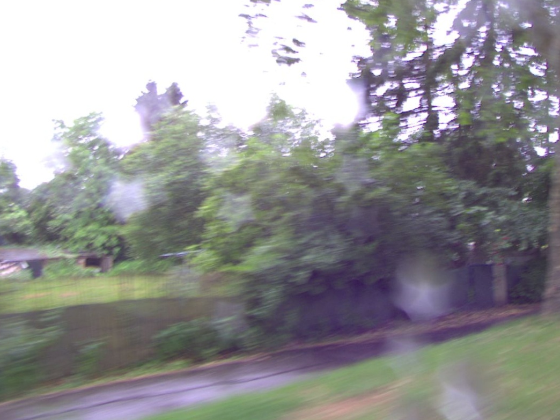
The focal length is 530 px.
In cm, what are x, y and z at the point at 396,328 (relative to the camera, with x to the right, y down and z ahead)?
(309, 301, 1389)

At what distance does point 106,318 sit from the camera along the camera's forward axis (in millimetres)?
10419

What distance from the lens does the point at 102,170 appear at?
5261cm

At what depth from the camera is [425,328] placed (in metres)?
13.5

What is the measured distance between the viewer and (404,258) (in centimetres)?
1466

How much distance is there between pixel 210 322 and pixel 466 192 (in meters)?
10.2

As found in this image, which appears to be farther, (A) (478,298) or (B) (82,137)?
(B) (82,137)

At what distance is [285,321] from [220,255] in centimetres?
489

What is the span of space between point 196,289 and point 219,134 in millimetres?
15895

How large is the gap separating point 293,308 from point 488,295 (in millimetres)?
9113

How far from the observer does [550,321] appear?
7.93m

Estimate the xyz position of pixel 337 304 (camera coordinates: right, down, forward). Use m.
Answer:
(1.51, 2.41, 13.87)

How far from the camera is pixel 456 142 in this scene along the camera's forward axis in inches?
841

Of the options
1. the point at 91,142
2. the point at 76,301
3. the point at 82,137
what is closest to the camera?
the point at 76,301

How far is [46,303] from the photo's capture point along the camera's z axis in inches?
390

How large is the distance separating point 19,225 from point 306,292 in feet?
142

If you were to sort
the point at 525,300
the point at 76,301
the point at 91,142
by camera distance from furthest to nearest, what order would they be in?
the point at 91,142, the point at 525,300, the point at 76,301

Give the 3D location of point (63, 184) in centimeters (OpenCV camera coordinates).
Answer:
(-2202, -250, 5572)

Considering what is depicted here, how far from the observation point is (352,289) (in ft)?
45.7

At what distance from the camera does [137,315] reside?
1074 centimetres

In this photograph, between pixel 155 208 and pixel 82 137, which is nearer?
pixel 155 208

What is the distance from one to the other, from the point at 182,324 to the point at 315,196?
4.42 metres
